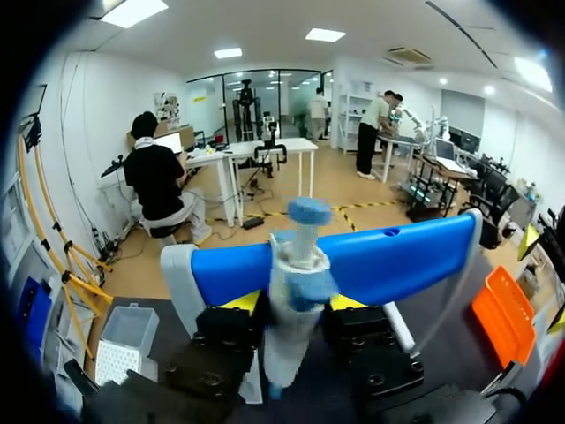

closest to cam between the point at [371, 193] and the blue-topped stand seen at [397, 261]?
The blue-topped stand seen at [397, 261] is closer.
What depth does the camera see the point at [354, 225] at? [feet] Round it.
Close to 6 feet.
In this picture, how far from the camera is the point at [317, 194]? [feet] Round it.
About 8 feet from the camera.
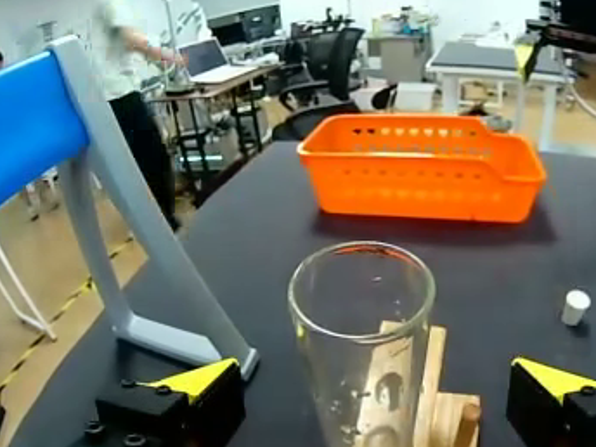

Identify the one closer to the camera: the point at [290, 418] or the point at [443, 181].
The closer one is the point at [290, 418].
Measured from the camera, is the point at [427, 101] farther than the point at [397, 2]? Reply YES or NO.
NO
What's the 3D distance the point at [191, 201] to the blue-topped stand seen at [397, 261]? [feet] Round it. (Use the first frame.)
They're about 5 feet apart.
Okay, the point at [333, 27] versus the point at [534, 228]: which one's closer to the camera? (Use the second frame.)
The point at [534, 228], it seems.
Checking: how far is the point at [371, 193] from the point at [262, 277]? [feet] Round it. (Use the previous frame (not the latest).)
It comes to 9 feet.
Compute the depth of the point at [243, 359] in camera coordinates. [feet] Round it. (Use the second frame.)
It's about 1 foot away.
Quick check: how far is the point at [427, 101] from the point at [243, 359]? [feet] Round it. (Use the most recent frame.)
About 12 feet apart.
